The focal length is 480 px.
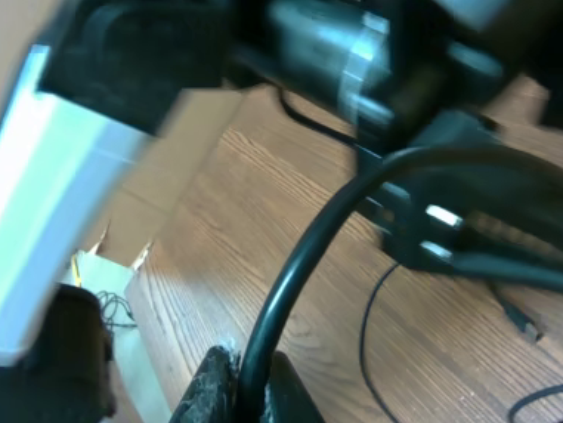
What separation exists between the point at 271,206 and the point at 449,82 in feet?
2.05

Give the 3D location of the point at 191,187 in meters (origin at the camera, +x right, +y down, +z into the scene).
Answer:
(-0.192, -0.052, 1.014)

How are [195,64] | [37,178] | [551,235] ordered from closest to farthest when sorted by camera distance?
[551,235], [195,64], [37,178]

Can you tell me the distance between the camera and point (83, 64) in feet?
0.59

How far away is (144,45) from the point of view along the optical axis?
180 millimetres

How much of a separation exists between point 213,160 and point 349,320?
1.703 ft

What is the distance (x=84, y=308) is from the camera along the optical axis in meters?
0.35

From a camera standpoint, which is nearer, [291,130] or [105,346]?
[105,346]

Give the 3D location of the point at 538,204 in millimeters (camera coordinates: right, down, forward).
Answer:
(71, -2, 136)

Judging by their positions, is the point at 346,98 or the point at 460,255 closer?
the point at 460,255

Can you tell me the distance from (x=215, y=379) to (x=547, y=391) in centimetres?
43.3

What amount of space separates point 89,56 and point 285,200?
0.60 m

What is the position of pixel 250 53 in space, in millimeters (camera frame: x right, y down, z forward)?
(-15, -73, 221)

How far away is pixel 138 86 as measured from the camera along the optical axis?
0.623 ft

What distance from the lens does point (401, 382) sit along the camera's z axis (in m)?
0.51

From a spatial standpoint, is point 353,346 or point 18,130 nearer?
point 18,130

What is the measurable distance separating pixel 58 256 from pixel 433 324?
0.40 meters

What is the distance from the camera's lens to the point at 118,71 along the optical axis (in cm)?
18.4

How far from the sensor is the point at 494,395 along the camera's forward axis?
1.461ft

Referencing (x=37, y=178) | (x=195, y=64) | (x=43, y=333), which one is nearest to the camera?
(x=195, y=64)

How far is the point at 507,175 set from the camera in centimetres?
13.9

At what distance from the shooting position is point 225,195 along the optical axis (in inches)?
35.59

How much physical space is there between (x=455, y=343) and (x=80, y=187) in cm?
40.6
